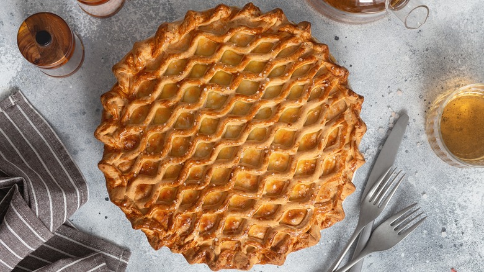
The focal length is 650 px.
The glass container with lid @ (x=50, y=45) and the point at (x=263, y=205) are two hundred seventy-eight millimetres apart.
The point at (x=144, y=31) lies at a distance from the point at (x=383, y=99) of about two hundred eighty millimetres.
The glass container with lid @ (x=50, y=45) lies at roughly six hundred seventy-six millimetres from the camera.
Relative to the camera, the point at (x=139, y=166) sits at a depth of six hundred thirty-four millimetres.
